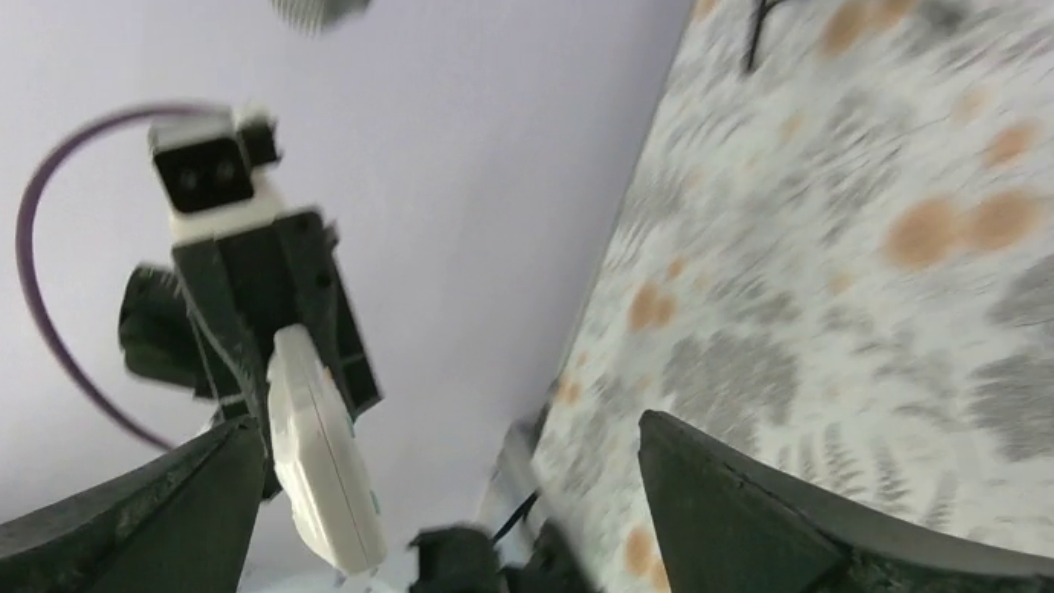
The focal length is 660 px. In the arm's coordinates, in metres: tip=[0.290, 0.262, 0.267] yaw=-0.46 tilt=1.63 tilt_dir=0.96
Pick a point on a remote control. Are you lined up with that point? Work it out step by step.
Remote control: at (326, 466)
Spot straight below the gripper: right of the picture
Gap right in the picture: about -0.030 m
Gap up in the picture: about 0.005 m
Picture right, in the arm's axes = (cos(yaw), sin(yaw)) = (cos(-0.46), sin(-0.46)) = (0.896, -0.444)
Picture up, in the arm's axes = (-sin(yaw), cos(yaw)) = (0.444, 0.896)
Move = gap right * picture right + gap up * picture up = -0.030 * (0.896, -0.444) + 0.005 * (0.444, 0.896) = (-0.025, 0.018) m
Target = tip + move = (0.290, 0.262) + (-0.025, 0.018) = (0.265, 0.280) m
Length of the move = sqrt((-0.025)^2 + 0.018^2) = 0.031 m
Lined up (within 0.02 m)? 0.031 >= 0.02, so no
